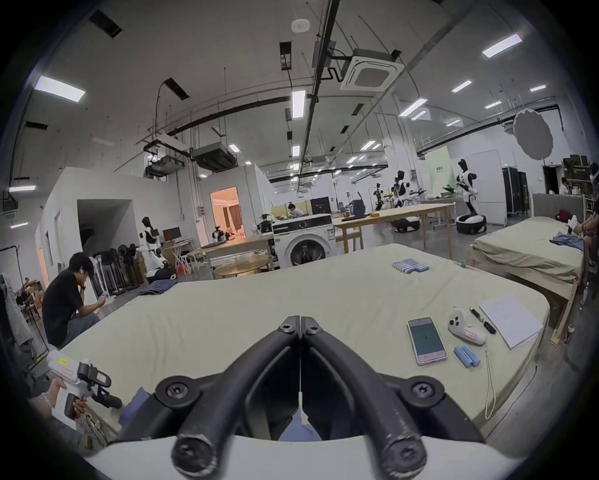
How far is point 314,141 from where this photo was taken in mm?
8648

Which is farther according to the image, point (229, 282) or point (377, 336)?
point (229, 282)

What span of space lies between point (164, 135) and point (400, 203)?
608.5 centimetres

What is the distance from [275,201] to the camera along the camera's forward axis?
891.2 cm

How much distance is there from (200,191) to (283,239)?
6114mm

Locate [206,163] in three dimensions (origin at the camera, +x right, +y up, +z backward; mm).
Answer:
(-3141, 2577, -5129)

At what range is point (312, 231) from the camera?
169.1 centimetres

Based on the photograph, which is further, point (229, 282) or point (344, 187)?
point (344, 187)

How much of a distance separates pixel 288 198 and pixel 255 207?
284.5 centimetres

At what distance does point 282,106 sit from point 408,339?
775.1 cm

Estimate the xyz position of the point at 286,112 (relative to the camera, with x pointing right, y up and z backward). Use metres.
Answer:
(-0.543, 5.337, -6.219)

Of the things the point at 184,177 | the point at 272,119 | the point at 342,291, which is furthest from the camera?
the point at 272,119

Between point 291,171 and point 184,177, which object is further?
point 291,171

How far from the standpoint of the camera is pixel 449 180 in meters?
3.351

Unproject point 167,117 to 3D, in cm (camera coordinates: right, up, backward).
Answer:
(-465.5, 429.9, -408.6)

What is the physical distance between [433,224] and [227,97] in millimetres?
7553

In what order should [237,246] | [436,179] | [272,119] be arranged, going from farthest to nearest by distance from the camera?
[272,119] > [436,179] > [237,246]

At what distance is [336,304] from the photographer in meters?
0.635

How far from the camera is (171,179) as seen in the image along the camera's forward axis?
527.3 centimetres

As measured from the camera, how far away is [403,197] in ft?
12.719

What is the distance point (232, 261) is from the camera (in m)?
2.215

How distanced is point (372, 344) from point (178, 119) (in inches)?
301.33

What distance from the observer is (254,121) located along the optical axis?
20.960 ft
